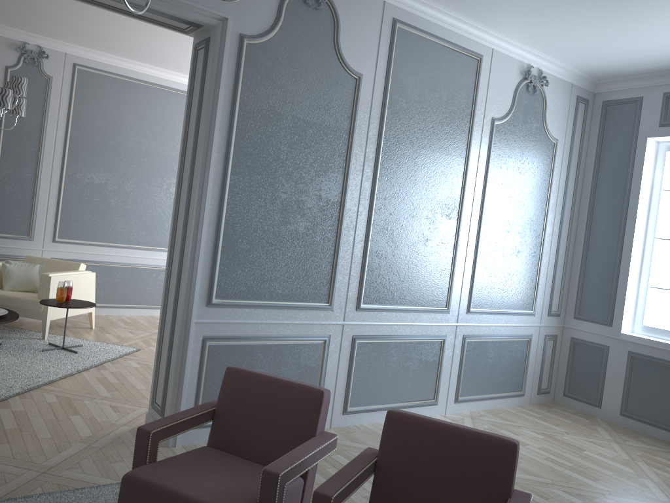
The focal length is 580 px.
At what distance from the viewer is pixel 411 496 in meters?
1.92

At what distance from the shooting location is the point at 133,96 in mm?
6274

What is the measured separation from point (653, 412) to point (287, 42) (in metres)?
3.71

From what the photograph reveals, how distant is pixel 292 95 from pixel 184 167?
72 centimetres

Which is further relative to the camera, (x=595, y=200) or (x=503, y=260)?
(x=595, y=200)

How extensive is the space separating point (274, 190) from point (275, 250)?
13.3 inches

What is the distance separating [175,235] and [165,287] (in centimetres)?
29

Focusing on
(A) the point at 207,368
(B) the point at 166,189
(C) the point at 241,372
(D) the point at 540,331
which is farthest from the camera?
(B) the point at 166,189

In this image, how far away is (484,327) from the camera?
438 centimetres

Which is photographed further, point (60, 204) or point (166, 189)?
point (166, 189)

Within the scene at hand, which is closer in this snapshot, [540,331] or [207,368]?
[207,368]

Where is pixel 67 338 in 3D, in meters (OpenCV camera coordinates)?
(-2.31, 0.84, 5.02)

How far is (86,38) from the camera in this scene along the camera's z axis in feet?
18.2

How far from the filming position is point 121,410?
136 inches

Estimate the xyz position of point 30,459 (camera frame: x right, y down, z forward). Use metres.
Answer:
(-1.41, 1.01, 2.68)

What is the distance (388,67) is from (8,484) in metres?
2.95

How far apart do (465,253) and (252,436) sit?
7.98 feet

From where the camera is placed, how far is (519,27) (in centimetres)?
394

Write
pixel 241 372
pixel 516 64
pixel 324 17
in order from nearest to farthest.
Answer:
pixel 241 372 → pixel 324 17 → pixel 516 64

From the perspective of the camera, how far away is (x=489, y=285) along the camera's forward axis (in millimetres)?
4370

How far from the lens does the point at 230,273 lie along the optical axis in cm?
313

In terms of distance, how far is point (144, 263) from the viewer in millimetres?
6501

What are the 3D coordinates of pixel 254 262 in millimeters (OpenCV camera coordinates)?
(-443, 119, 3203)
